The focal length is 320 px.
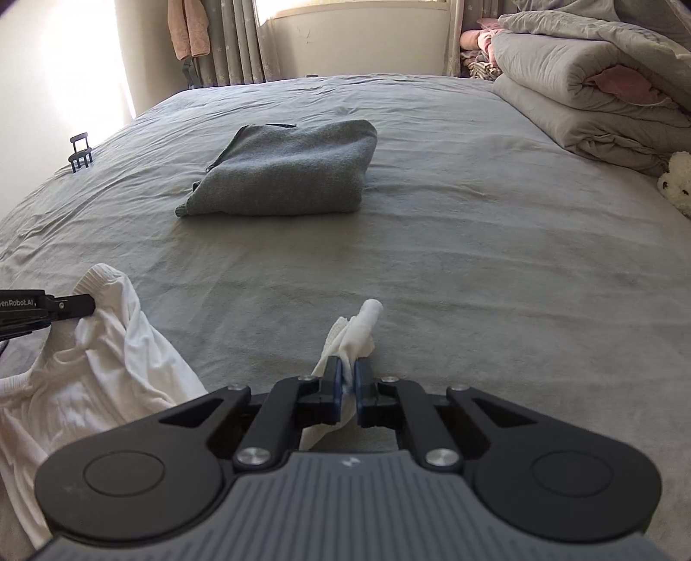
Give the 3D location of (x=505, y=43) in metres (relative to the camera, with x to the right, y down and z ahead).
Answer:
(0.471, -0.729, 0.671)

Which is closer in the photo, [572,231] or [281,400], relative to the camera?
[281,400]

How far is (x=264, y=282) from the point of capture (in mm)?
257

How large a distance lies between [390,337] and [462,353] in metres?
0.05

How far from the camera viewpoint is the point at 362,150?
12.76 inches

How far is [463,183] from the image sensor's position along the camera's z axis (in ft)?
1.19

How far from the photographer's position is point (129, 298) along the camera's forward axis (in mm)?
200

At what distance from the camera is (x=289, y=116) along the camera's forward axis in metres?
0.66

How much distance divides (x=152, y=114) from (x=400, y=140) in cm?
123.9

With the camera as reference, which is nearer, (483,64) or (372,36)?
(483,64)

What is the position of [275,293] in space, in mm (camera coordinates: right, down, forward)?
(-56, 5, 246)

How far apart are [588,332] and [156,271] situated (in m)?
0.39

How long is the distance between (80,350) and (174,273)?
0.396ft

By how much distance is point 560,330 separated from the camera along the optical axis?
0.20 meters

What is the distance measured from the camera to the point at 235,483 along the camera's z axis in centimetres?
5.1

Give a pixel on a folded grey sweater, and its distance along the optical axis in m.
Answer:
(284, 172), 0.305 m

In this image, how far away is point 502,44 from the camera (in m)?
0.68

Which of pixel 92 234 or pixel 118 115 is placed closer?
pixel 92 234

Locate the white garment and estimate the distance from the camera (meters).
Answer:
[87,375], 0.169 meters
